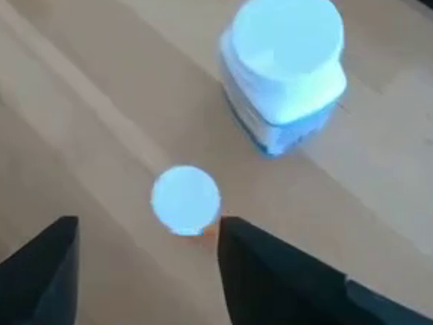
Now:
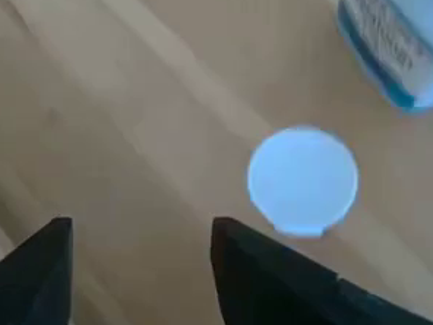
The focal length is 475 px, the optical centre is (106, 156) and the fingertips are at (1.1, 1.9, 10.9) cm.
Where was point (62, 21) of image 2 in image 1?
[23, 85]
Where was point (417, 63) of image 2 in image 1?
[259, 125]
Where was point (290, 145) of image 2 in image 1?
[174, 174]
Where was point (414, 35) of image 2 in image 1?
[253, 108]
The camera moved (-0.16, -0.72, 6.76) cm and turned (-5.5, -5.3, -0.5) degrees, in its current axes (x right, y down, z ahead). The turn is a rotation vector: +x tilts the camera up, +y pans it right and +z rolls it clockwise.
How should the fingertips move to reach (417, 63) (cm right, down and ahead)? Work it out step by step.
Match in image 1: (259, 125)
Lens distortion: small
With the camera's turn undone = (259, 125) rotated by (5.5, 5.3, 0.5) degrees = (312, 78)
Shift in x = 312 - 417 = -105 px
Pixels from centre = 312 - 106 = 206 px
Depth = (focal length * move right - pixels from centre * move ahead) / shift = (475 * (-0.16) - 206 * 6.76) / (-105) = (-76 - 1392.56) / (-105) = -1468.56 / (-105) = 14.0 cm
Right of the camera = (x - centre x) * depth / focal length = (417 - 106) * 14.0 / 475 = 9.2 cm
Down from the camera = (y - centre y) * depth / focal length = (63 - 156) * 14.0 / 475 = -2.7 cm
Offset = (right, down, depth) - fingertips = (9.2, -2.7, 14.0) - (1.1, 1.9, 10.9) = (8.1, -4.6, 3.1) cm
Between the fingers? no
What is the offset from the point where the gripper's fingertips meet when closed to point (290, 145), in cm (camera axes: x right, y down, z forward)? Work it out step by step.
Match in image 1: (174, 174)
Lens distortion: small
With the camera's turn undone = (174, 174) rotated by (5.5, 5.3, 0.5) degrees = (220, 129)
Shift in x = 220 - 290 = -70 px
Pixels from centre = 220 - 106 = 114 px
Depth = (focal length * move right - pixels from centre * move ahead) / shift = (475 * (-0.16) - 114 * 6.76) / (-70) = (-76 - 770.64) / (-70) = -846.64 / (-70) = 12.1 cm
Right of the camera = (x - centre x) * depth / focal length = (290 - 106) * 12.1 / 475 = 4.7 cm
Down from the camera = (y - centre y) * depth / focal length = (145 - 156) * 12.1 / 475 = -0.3 cm
Offset = (right, down, depth) - fingertips = (4.7, -0.3, 12.1) - (1.1, 1.9, 10.9) = (3.6, -2.2, 1.2) cm
Between the fingers? no
